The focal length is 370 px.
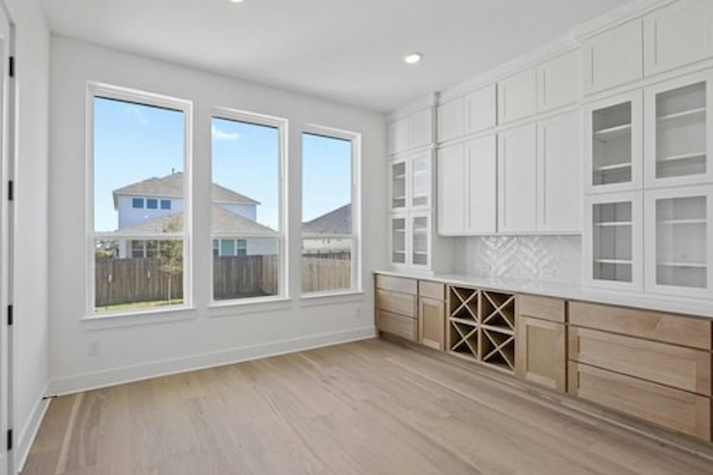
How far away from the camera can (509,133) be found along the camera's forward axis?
375 centimetres

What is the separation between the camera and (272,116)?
4.04m

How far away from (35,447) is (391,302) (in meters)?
3.48

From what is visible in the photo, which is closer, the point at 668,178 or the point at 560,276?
the point at 668,178

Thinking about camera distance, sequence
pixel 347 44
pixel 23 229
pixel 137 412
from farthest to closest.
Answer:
1. pixel 347 44
2. pixel 137 412
3. pixel 23 229

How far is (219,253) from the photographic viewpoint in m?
3.76

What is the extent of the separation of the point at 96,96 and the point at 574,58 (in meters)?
4.10

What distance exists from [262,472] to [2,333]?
4.97 ft

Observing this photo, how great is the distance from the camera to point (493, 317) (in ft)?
12.0

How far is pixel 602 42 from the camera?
300 centimetres

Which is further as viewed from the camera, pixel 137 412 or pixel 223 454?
pixel 137 412

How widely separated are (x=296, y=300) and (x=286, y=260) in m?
0.48

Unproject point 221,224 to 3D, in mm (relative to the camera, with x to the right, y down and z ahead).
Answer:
(-1410, -131, 3762)

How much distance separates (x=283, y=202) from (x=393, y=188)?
1.61 m

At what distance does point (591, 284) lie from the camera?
3.10 m

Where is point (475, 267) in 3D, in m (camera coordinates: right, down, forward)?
(1.35, 0.34, 4.47)

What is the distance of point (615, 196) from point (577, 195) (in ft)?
1.03

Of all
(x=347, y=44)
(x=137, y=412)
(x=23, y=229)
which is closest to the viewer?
(x=23, y=229)

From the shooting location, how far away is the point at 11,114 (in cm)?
183

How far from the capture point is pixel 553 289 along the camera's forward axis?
3.24 meters

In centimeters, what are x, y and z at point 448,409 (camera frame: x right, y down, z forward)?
(68, 130, 290)

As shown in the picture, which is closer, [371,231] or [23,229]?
[23,229]

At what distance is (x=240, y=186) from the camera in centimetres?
390
